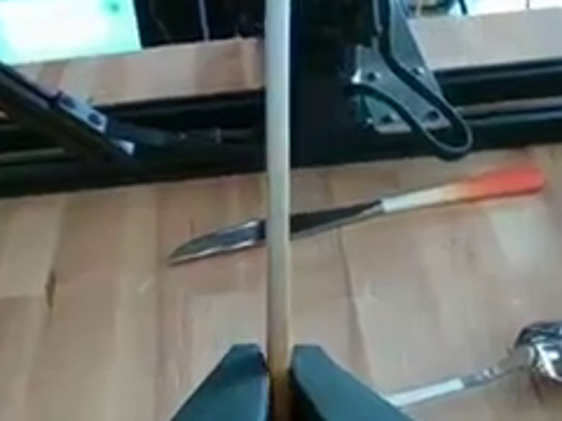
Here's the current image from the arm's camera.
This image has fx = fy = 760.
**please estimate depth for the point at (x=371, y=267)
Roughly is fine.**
The point at (x=371, y=267) sits about 43 centimetres away.

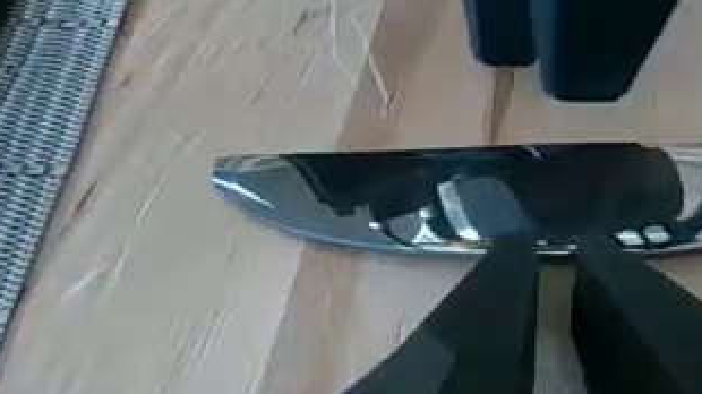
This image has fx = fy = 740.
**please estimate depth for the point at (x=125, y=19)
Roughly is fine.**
The point at (x=125, y=19) sits about 14 centimetres away.

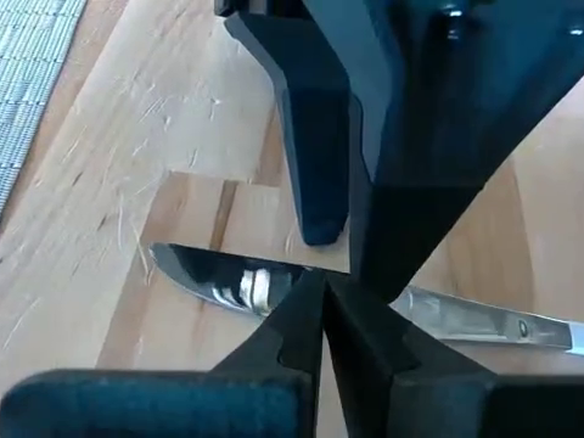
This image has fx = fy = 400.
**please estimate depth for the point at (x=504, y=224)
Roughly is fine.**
The point at (x=504, y=224) sits about 14 centimetres away.

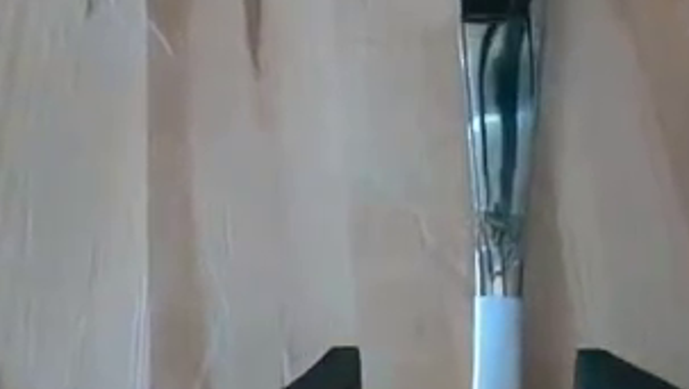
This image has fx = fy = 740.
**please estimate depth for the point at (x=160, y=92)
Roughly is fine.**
The point at (x=160, y=92) sits about 17 centimetres away.

